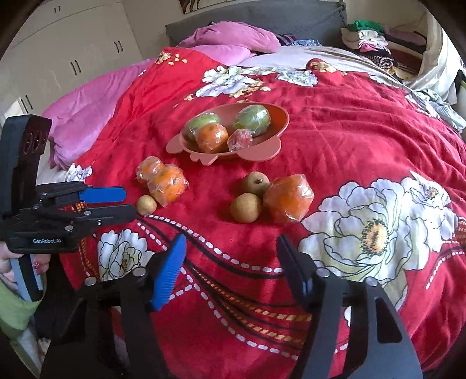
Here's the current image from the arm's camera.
<question>How wide does the hand have to open to take the small brown round fruit at (246, 207)? Tell me briefly.</question>
<answer>Maybe 25 mm.</answer>
<question>I want the one farther from the camera, the bowl at (266, 146) or the small brown round fruit at (246, 207). Tell me briefly.</question>
<answer>That would be the bowl.</answer>
<question>How far is the red floral blanket at (384, 169) from where the picture was taken? Tell me briefly.</question>
<answer>Looks like 130 mm.</answer>
